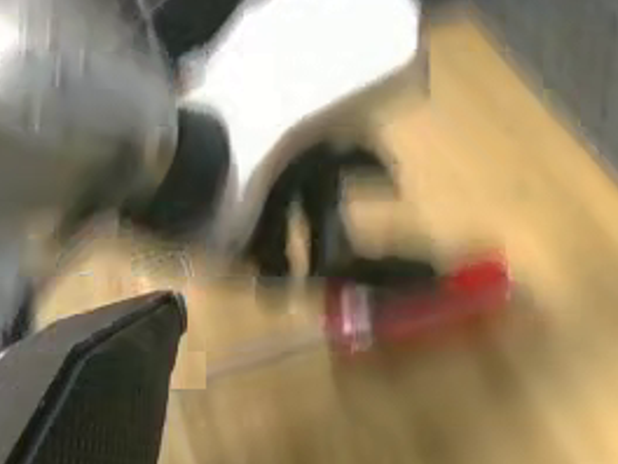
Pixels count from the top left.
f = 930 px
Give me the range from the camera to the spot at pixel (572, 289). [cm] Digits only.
44.3

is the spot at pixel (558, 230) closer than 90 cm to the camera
Yes.

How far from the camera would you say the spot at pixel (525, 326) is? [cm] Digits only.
43.1

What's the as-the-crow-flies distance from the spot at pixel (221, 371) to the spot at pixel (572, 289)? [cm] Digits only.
17.4

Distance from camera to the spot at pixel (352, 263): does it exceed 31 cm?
Yes.

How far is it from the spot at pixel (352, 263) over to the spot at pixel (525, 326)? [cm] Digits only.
9.5

